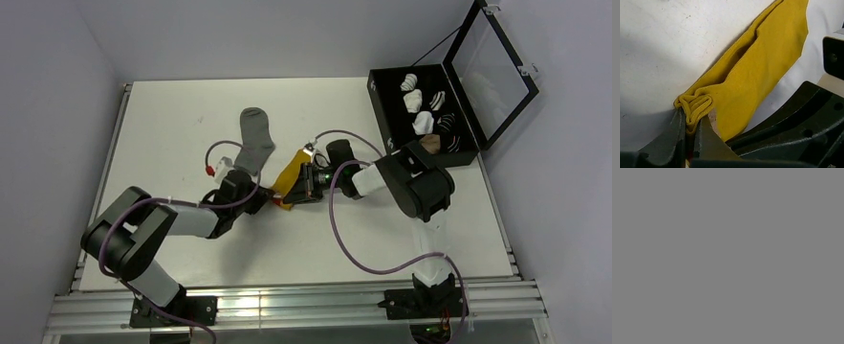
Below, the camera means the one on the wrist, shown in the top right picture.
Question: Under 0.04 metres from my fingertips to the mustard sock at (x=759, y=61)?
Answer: No

